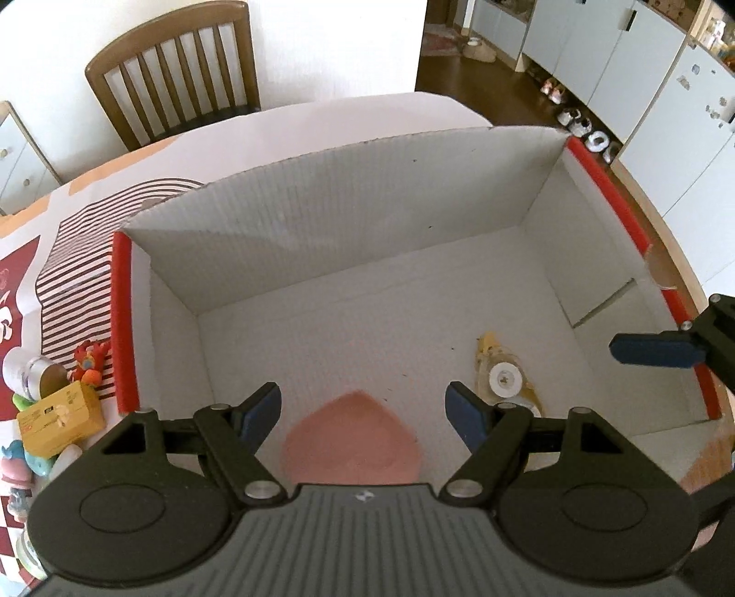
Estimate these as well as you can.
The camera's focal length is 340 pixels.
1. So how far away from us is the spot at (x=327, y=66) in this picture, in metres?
The depth is 0.865 metres.
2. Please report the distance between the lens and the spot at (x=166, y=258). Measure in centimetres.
It's about 16.9 centimetres away.
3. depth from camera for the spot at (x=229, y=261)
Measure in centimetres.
Around 19.5 centimetres.
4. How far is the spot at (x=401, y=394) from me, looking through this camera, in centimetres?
21.4 centimetres or so.
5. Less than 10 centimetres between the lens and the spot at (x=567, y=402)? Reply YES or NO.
NO.
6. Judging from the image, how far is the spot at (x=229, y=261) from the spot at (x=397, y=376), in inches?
That's roughly 5.0 inches.
